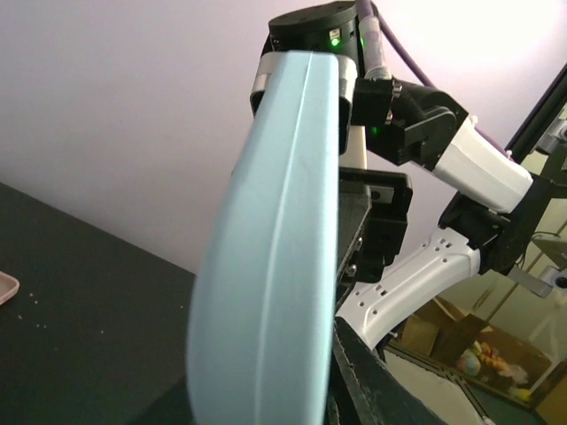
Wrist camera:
1. So how far is the point at (542, 156) from the point at (32, 390)? Answer in millimeters. Roughly is fine.
930 mm
2. So how far is the point at (271, 221) from the point at (506, 303)? Answer in millimeters. Roughly is fine.
3488 mm
3. So how far is the point at (518, 346) from the point at (224, 21)? Answer in millimeters. Roughly is fine.
3606 mm
4. how far away is the point at (32, 390) from the camera in this shot
Answer in millimeters. Roughly is fine.
323 mm
